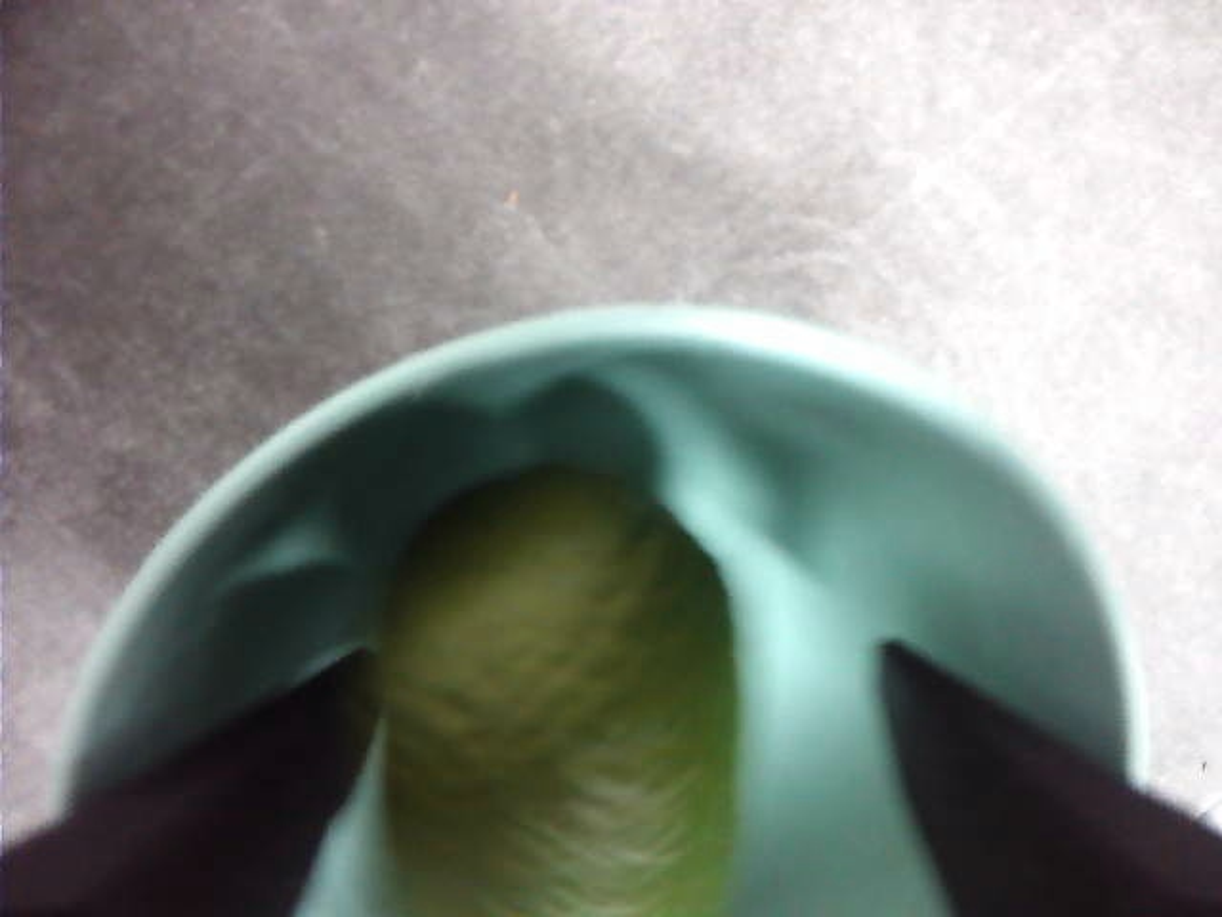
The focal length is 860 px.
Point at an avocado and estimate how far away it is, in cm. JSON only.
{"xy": [554, 698], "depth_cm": 10.0}
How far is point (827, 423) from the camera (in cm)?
10.5
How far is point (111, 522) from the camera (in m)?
0.14
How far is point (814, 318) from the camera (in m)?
0.14
